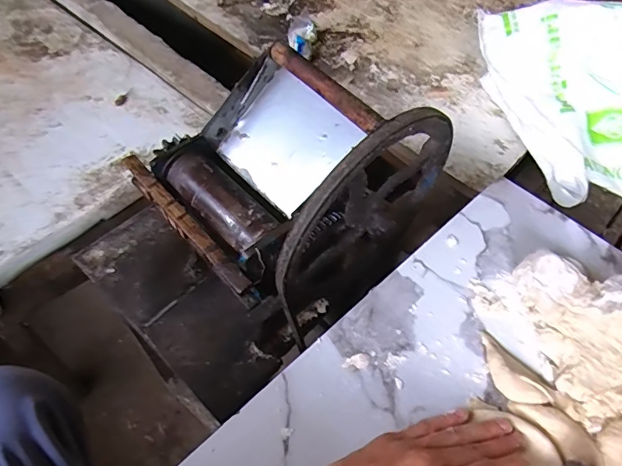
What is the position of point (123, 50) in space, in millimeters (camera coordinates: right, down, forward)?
(-446, -432, 1095)

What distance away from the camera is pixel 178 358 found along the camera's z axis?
63.3 centimetres

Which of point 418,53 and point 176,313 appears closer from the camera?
point 176,313

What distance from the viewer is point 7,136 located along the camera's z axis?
2.821 feet

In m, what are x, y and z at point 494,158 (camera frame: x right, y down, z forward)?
(0.347, -0.141, 0.871)

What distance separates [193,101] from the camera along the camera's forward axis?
1001 mm

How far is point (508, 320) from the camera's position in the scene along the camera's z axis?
1.443 feet

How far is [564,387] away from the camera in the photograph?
1.308 feet

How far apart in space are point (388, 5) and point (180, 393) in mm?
1075

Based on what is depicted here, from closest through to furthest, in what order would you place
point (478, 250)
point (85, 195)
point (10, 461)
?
point (10, 461), point (478, 250), point (85, 195)

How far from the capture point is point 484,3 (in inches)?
47.85

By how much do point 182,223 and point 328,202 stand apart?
0.589ft

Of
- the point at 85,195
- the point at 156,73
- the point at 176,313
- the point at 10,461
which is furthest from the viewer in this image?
the point at 156,73

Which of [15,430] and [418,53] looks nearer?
[15,430]

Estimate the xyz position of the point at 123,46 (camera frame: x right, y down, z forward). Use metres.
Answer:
(-0.454, -0.451, 1.115)

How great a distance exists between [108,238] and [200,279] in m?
0.173

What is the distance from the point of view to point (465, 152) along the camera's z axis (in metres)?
0.869

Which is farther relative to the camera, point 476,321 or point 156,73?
point 156,73

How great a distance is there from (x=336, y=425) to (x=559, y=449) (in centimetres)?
17.7

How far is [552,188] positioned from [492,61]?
279mm

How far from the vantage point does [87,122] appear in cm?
90.4

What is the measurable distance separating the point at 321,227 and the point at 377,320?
0.106 m

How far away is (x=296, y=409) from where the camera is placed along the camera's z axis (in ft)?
1.269
